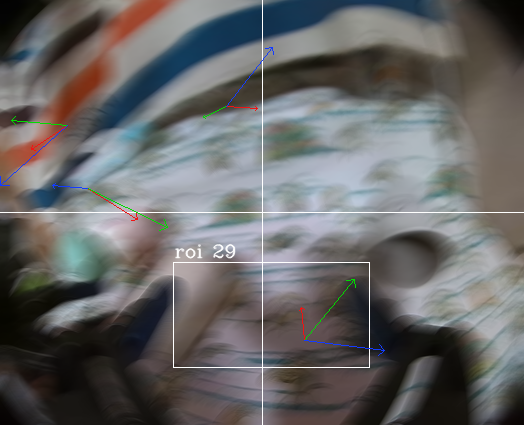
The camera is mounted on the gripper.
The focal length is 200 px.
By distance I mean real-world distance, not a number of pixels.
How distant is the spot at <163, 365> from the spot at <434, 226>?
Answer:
approx. 292 millimetres
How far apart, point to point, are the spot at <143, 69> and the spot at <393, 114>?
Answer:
approx. 423 millimetres
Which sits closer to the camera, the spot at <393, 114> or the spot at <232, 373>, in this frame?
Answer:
the spot at <232, 373>
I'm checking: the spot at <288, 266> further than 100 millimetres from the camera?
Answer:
yes
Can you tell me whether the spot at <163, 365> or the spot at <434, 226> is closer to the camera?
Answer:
the spot at <434, 226>
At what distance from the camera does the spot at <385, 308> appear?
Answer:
approx. 73 millimetres
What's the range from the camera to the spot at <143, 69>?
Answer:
approx. 234 millimetres
